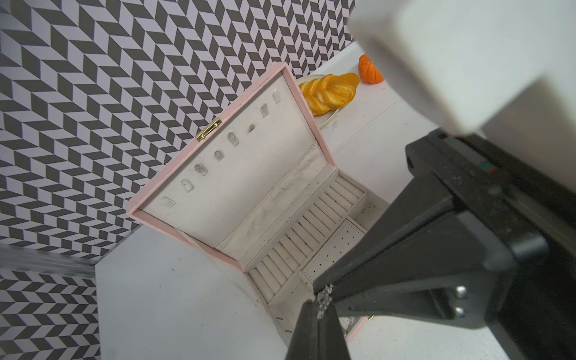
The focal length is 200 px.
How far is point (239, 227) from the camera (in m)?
0.34
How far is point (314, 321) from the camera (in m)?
0.07
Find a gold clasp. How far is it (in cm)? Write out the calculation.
Pixel: (207, 129)
Opposite edges: (197, 140), (220, 119)
Apparent size = √((220 - 197)² + (140 - 119)²) = 31 px
True size ≈ 3.4 cm
Depth = focal length × true size / apparent size = 200 × 3.4 / 31 = 21.9 cm
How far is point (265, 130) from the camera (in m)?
0.28
